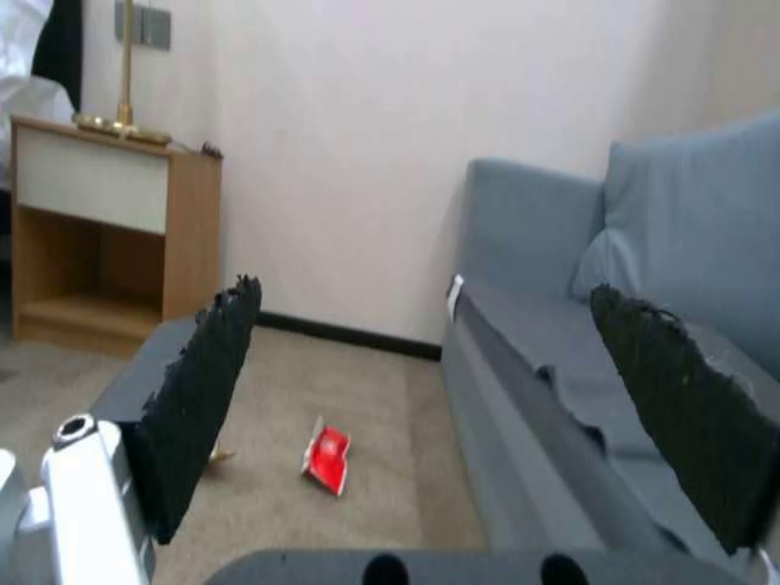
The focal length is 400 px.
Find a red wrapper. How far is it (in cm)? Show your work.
Location: (327, 461)
Edges: (307, 448), (347, 464)
Size in pixels = √((347 - 307)² + (464 - 448)²) = 43 px
True size ≈ 9.6 cm
Distance from the camera = focal length × true size / size in pixels = 400 × 9.6 / 43 = 89.3 cm
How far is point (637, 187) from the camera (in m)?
1.122
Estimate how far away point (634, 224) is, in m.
1.097
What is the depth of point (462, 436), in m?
0.949
